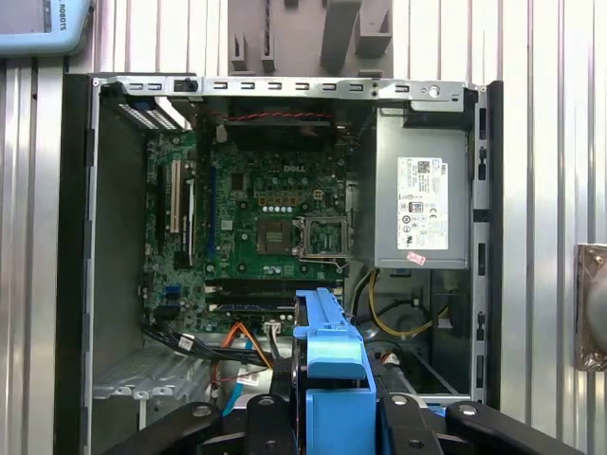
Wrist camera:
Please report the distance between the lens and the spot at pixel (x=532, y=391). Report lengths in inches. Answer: about 18.7 inches
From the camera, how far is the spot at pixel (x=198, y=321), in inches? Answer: about 17.8 inches
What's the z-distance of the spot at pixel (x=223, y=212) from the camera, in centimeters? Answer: about 45.8 centimeters
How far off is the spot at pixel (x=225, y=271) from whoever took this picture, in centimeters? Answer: about 45.5 centimeters
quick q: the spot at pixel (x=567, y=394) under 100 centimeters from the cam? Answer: yes
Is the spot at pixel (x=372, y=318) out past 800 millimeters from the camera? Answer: no
